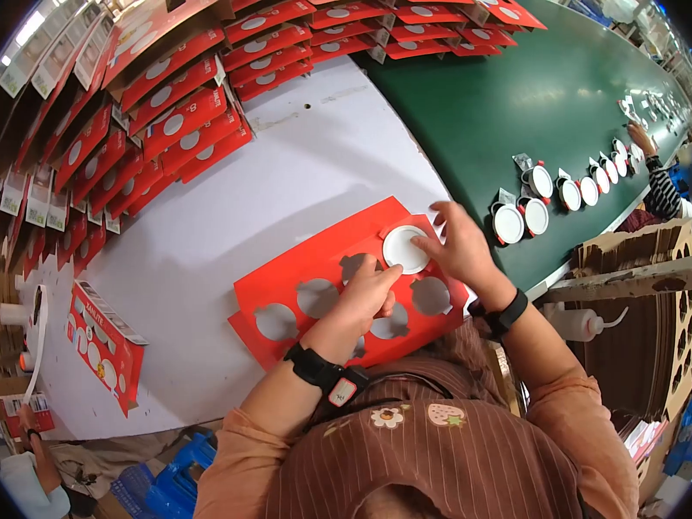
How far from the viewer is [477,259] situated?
12.90 inches

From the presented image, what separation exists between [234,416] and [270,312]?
0.702 ft

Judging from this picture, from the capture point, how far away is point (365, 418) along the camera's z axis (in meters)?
0.220

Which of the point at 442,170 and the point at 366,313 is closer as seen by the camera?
the point at 366,313

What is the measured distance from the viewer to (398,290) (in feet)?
1.314

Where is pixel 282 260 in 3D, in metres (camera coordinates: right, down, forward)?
(-0.097, 0.002, 0.403)

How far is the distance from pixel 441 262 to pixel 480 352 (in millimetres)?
247

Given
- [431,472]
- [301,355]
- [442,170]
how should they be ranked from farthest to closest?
1. [442,170]
2. [301,355]
3. [431,472]

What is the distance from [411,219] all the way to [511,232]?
0.214 meters

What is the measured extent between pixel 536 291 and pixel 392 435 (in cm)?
42.3

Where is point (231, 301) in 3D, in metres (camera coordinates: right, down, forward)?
(-0.221, 0.079, 0.474)

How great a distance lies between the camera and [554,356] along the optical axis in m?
0.251

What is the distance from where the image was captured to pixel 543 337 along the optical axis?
266 mm

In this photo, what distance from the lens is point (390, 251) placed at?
0.396m

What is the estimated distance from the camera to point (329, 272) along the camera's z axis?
39.9 centimetres

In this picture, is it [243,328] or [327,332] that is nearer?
[327,332]

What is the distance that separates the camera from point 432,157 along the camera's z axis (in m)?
0.507

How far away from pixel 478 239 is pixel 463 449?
10.93 inches

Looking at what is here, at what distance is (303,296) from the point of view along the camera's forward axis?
46.1cm

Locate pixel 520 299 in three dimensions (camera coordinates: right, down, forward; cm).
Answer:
(23.9, 5.3, 30.4)

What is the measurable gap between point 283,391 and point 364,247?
0.770 ft

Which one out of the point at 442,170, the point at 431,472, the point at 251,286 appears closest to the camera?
the point at 431,472

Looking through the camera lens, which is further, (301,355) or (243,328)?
(243,328)
